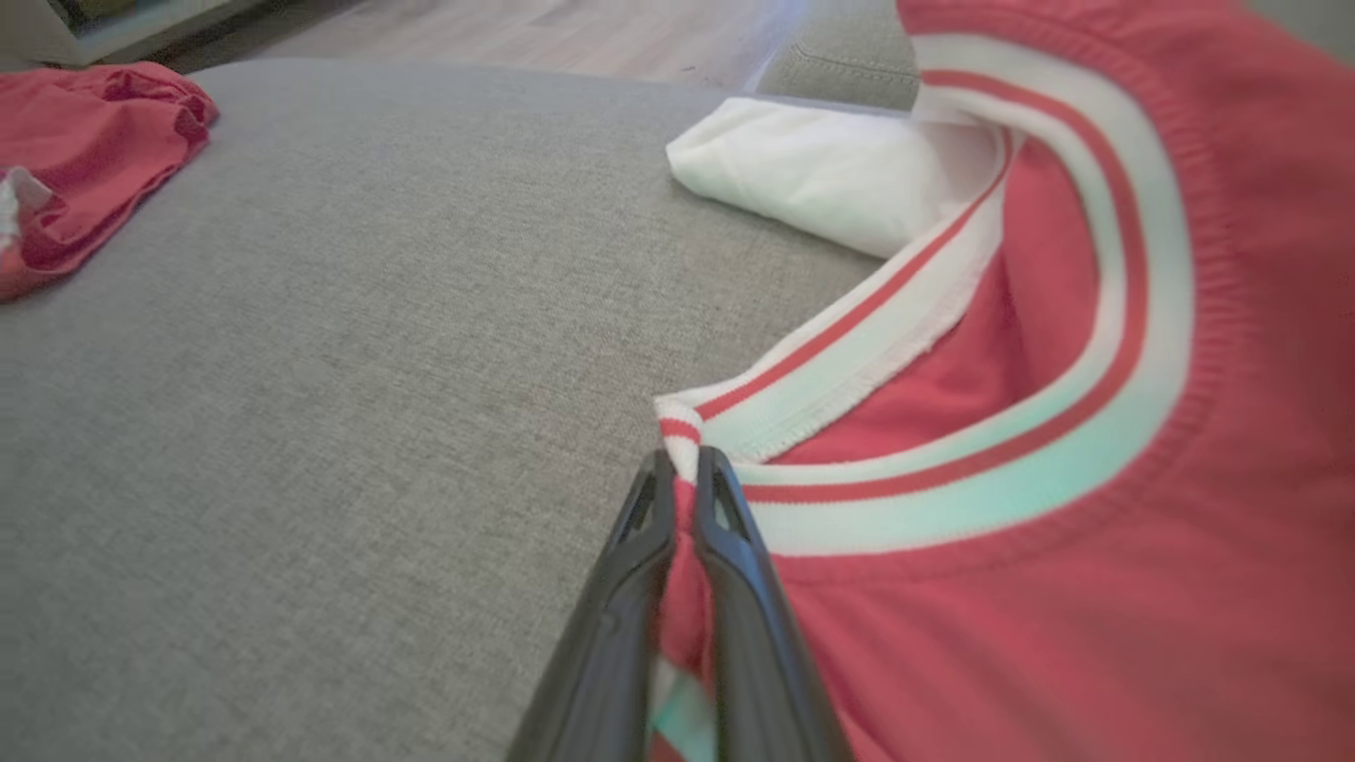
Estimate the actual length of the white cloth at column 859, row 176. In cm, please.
My estimate is 9.2 cm.
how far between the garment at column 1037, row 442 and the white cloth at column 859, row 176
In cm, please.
Around 8.5 cm.
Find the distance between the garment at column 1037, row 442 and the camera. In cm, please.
Looks like 9.4 cm.
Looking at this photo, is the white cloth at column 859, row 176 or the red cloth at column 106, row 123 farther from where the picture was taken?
Probably the red cloth.
